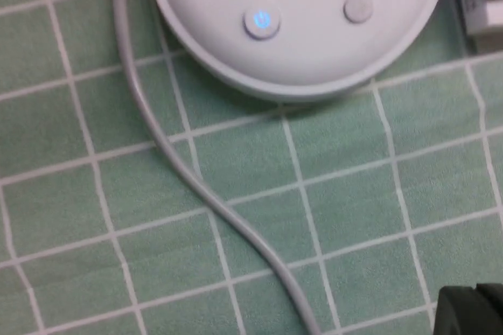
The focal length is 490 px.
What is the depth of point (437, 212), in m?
0.25
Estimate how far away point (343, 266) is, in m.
0.25
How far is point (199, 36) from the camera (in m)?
0.22
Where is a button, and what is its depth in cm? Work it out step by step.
Pixel: (260, 18)
Opposite edges: (244, 21), (279, 21)
Size in the image = 279 - 244 = 35 px
Real size ≈ 1.6 cm
Distance from the camera = focal length * real size / size in the image = 490 * 1.6 / 35 = 22.4 cm
